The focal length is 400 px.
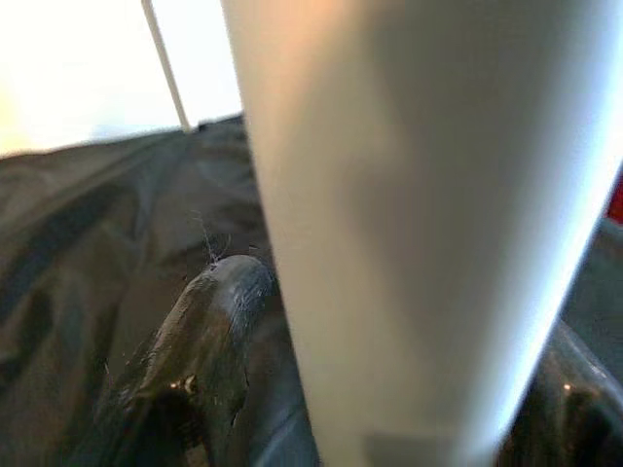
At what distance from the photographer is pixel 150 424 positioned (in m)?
0.057

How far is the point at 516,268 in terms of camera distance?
0.055m

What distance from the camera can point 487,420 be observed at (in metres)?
0.063

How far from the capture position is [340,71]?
0.149 ft

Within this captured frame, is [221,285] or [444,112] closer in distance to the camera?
[444,112]

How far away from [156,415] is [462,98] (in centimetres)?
6.1

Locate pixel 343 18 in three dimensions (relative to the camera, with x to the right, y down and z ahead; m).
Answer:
(0.003, -0.023, 0.043)

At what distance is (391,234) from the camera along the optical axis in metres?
0.053

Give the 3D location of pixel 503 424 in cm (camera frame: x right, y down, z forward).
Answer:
(3.2, 3.3, 6.5)

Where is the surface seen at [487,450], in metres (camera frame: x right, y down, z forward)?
(0.029, 0.037, 0.065)

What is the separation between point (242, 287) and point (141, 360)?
0.90 inches

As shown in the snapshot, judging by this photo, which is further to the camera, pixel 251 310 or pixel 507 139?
pixel 251 310

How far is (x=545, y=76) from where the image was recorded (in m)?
0.044

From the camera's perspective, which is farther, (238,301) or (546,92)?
(238,301)

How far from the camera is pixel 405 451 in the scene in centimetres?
6.4

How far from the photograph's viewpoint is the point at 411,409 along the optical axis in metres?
0.060

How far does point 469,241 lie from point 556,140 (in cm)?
1.6

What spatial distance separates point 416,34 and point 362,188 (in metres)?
0.019

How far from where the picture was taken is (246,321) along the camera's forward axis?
0.078 meters

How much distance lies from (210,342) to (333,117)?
0.137ft
